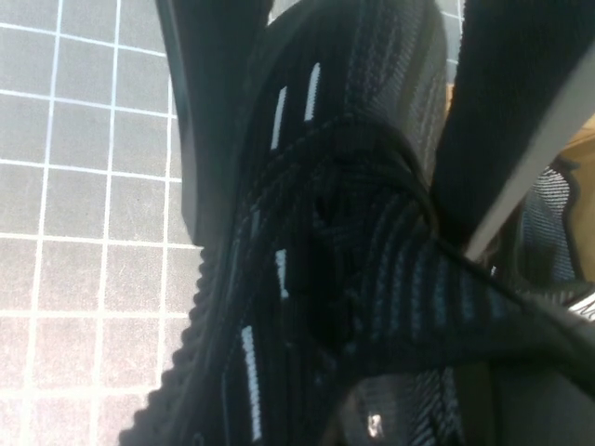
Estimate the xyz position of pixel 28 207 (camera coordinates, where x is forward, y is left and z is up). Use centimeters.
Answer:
(35.7, 16.5, 1.4)

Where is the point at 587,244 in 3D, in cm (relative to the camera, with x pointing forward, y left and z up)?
(42.2, -22.2, -1.2)

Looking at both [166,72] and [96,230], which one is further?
[166,72]

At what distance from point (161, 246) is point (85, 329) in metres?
0.07

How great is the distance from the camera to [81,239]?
365 mm

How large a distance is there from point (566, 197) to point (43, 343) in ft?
1.25

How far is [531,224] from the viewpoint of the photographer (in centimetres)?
42.3

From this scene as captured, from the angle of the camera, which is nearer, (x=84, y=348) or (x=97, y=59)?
(x=84, y=348)

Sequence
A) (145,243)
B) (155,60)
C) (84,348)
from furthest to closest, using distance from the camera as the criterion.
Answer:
(155,60)
(145,243)
(84,348)

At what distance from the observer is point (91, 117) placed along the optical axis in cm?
38.4

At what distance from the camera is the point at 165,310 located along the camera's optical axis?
0.38 meters

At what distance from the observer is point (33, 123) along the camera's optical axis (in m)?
0.37

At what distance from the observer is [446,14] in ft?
1.70

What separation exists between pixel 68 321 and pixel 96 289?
0.03 meters

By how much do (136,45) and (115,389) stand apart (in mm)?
239

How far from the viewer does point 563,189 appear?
423 mm

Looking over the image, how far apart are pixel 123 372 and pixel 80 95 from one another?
0.616 feet

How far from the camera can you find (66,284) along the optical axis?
0.36 meters

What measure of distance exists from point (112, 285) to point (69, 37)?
0.572ft

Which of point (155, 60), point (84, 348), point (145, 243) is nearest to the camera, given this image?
point (84, 348)

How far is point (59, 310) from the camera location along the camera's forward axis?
0.35 metres

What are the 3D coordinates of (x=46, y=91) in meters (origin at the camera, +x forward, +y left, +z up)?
(0.376, 0.162, 0.092)

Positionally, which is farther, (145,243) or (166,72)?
(166,72)
